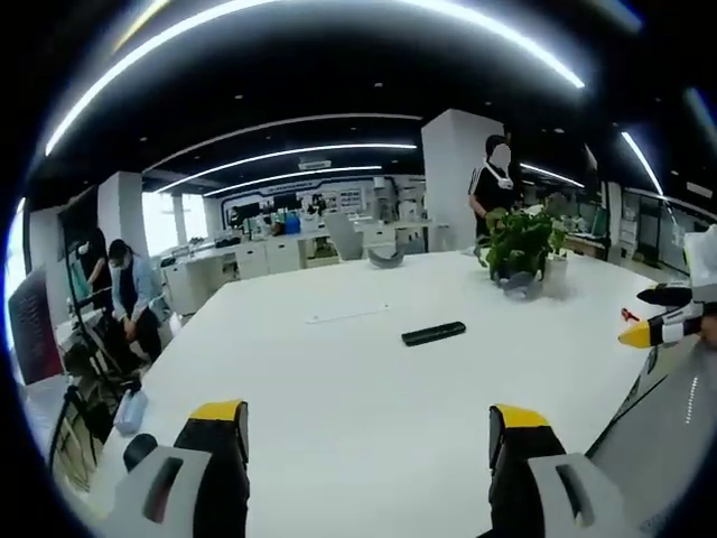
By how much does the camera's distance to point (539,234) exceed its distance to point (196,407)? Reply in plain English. Point (539,234) is 13.3 inches farther back.
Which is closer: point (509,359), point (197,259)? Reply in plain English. Pretty sure it's point (509,359).
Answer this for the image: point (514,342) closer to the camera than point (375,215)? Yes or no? Yes.
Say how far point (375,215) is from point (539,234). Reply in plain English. That's roughly 113.9 inches.
